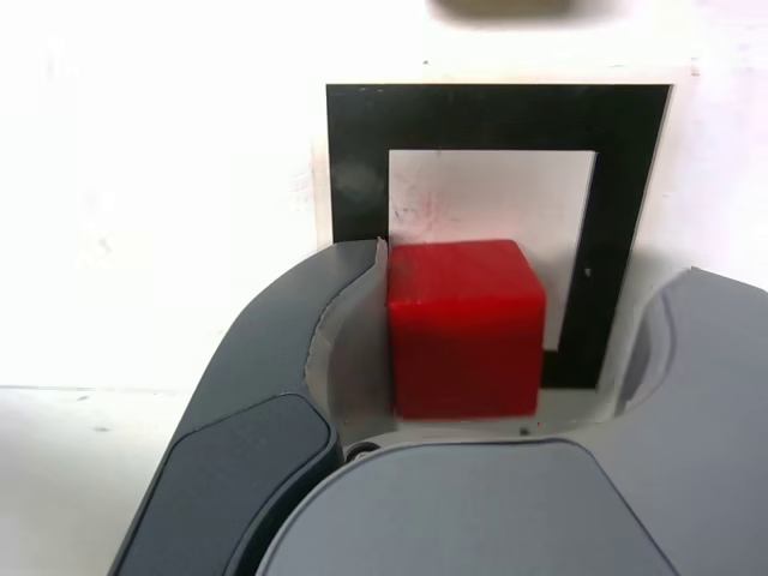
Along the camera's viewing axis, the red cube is 115 millimeters out.
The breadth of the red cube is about 38 millimeters.
